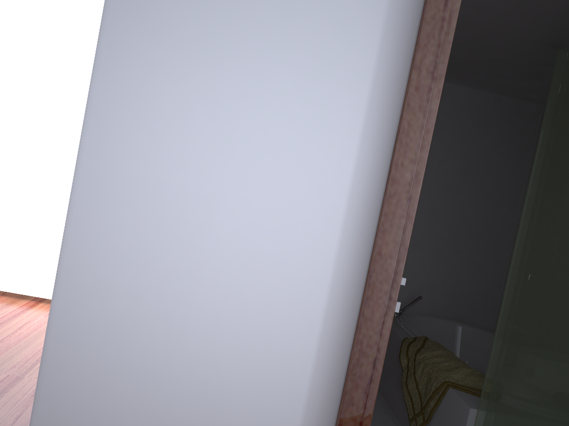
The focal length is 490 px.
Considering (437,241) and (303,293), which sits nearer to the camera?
(303,293)

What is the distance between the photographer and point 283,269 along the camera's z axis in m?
1.21

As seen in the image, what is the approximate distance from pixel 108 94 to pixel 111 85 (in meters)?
0.02

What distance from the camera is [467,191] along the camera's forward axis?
397 centimetres

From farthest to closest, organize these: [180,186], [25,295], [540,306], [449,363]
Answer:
[25,295], [449,363], [540,306], [180,186]

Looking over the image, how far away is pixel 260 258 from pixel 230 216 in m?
0.13

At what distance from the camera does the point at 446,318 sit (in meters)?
4.03

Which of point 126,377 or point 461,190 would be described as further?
point 461,190

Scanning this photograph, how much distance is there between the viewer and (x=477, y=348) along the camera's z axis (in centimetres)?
375

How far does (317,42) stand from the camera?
1184mm

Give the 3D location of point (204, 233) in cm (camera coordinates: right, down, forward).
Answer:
(-19, 5, 119)

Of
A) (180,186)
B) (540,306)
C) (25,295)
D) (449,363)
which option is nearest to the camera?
(180,186)

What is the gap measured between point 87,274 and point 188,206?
29cm

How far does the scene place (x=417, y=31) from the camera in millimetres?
1200

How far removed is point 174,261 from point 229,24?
581 mm

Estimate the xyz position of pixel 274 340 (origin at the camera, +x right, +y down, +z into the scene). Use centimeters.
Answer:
(-2, 32, 123)

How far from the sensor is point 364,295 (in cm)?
119

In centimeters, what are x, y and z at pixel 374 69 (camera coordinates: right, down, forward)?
(22, -35, 120)

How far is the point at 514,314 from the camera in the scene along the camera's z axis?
2.12 meters

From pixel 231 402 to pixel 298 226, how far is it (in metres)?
0.47

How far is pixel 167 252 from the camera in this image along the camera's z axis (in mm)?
1190

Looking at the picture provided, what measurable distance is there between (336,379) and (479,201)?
10.3ft

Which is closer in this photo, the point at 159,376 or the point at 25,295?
the point at 159,376
